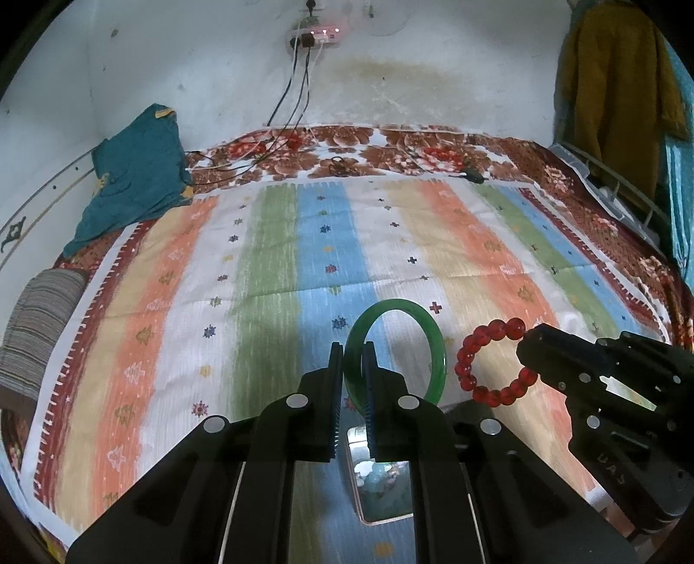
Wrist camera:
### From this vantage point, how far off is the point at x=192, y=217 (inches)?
22.2 inches.

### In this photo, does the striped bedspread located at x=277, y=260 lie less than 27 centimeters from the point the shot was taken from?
no

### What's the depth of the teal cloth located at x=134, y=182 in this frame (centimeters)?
Somewhere near 57.1 centimeters.

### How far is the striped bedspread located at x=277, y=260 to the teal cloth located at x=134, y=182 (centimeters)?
I get 61.4 centimeters.

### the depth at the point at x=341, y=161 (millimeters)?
I'd estimate 770 millimeters.

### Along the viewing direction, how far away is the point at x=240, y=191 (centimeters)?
Its depth is about 65.0 centimeters.

